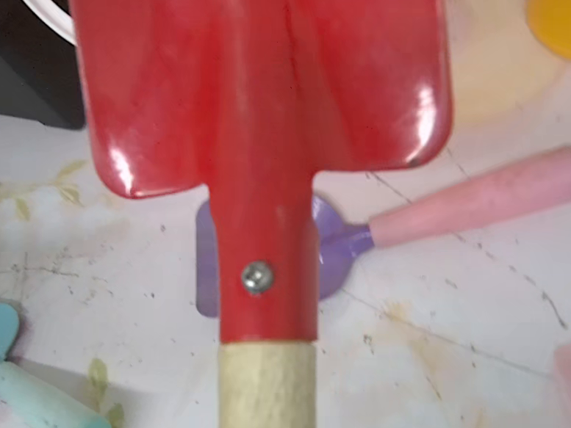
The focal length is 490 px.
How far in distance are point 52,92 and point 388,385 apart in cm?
29.7

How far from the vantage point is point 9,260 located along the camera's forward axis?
35.1cm

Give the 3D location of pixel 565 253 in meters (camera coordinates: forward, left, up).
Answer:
(0.250, -0.138, -0.019)

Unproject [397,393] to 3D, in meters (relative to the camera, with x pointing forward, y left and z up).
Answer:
(0.238, -0.054, -0.083)

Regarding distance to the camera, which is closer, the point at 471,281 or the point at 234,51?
the point at 234,51

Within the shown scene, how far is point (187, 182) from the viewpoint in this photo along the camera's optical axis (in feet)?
0.307

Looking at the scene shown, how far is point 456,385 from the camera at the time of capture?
233 mm

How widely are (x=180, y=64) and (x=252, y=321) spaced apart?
0.152ft

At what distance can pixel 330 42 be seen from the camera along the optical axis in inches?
3.62

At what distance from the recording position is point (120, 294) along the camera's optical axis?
31.0cm

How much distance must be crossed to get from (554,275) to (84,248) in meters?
0.286

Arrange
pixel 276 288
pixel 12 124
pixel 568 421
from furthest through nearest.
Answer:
1. pixel 12 124
2. pixel 568 421
3. pixel 276 288

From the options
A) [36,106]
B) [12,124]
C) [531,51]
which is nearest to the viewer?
[531,51]

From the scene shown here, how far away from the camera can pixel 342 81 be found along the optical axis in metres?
0.092

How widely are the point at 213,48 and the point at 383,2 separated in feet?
0.101

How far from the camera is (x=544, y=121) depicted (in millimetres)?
288

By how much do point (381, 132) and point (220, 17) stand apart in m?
0.035

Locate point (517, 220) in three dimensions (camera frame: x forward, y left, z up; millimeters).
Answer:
(264, -121, -4)

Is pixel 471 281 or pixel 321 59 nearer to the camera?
pixel 321 59

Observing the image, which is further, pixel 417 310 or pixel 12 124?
pixel 12 124

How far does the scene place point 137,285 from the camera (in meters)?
0.309

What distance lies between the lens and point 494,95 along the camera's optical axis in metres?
0.305

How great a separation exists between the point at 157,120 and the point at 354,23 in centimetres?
3.9
